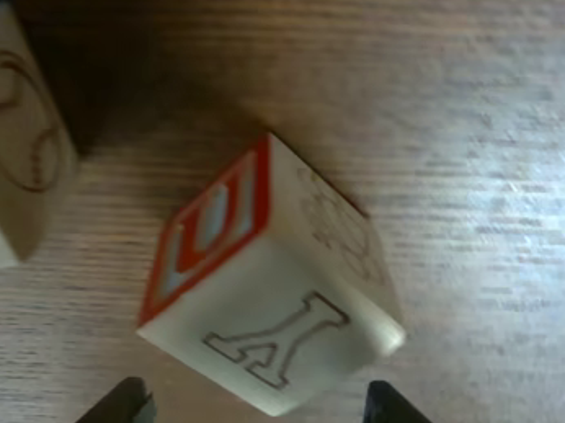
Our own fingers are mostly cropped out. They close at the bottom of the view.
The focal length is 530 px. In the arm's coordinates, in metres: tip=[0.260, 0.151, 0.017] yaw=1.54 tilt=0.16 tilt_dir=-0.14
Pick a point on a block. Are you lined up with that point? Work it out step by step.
Block: at (270, 309)
Spot straight below the gripper: (255, 298)
Error right in the image: about 0.002 m
Error up in the image: about 0.028 m (measured parallel to the ground, though from here the point appears below the landing spot)
Image right, in the arm's axes = (cos(yaw), sin(yaw)) = (cos(1.54), sin(1.54)) = (0.031, 1.000)
Image up, in the arm's axes = (-sin(yaw), cos(yaw)) = (-1.000, 0.031)
Move = error right * image right + error up * image up = 0.002 * (0.031, 1.000) + 0.028 * (-1.000, 0.031) = (-0.028, 0.003) m
Goal = tip + move = (0.260, 0.151) + (-0.028, 0.003) = (0.232, 0.154) m
Length of the move = sqrt((-0.028)^2 + 0.003^2) = 0.028 m
Lined up (within 0.02 m)? 0.028 >= 0.02, so no
